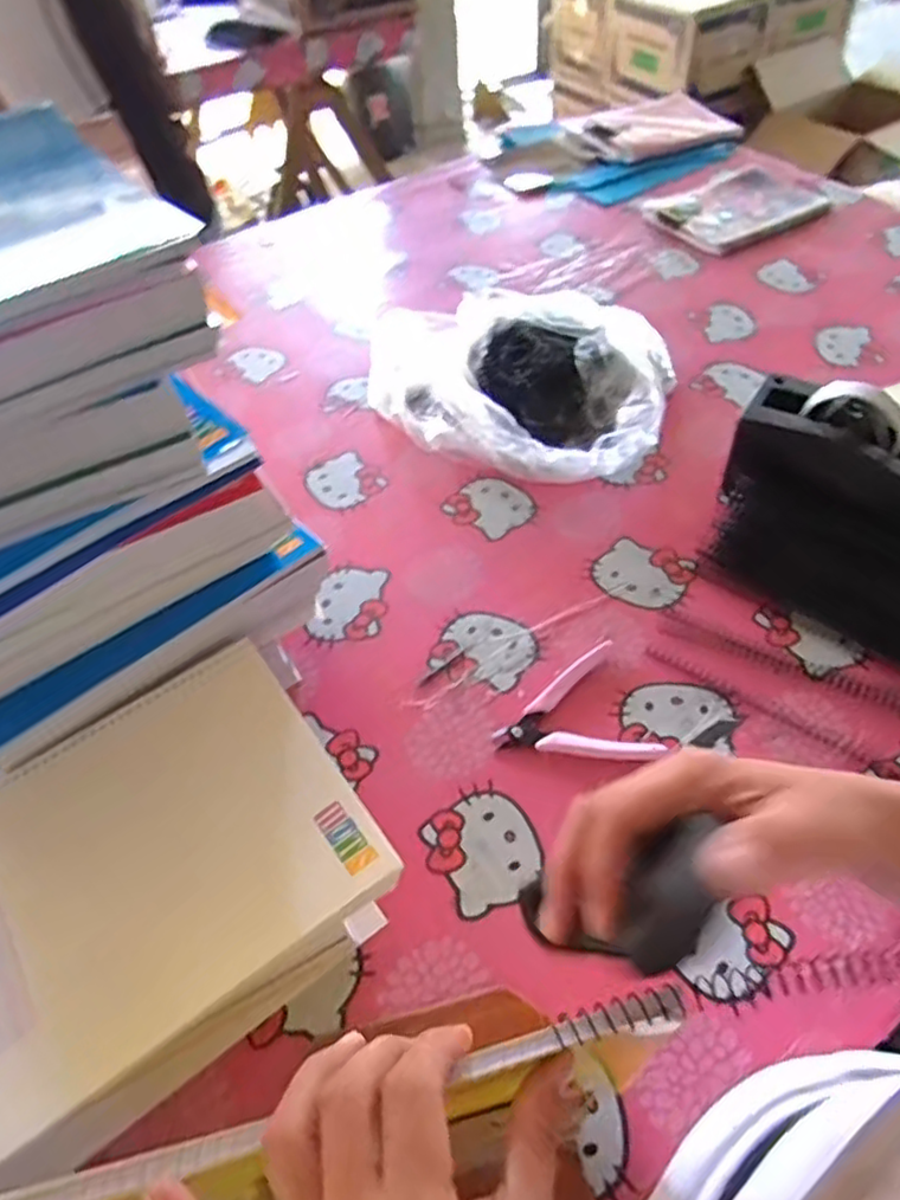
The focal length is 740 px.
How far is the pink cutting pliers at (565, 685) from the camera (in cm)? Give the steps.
Edges: (496, 745), (667, 746)
Actual size parallel to the image plane ≈ 12.8 cm
Size in pixels = √((667 - 496)² + (746 - 745)²) = 171 px
Distance from the camera = focal length · actual size / size in pixels = 740 · 12.8 / 171 = 55.4 cm
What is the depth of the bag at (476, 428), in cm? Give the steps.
Edges: (368, 377), (675, 387)
Actual size parallel to the image plane ≈ 33.2 cm
Size in pixels = √((675 - 368)² + (387 - 377)²) = 307 px
Distance from the camera = focal length · actual size / size in pixels = 740 · 33.2 / 307 = 80.0 cm
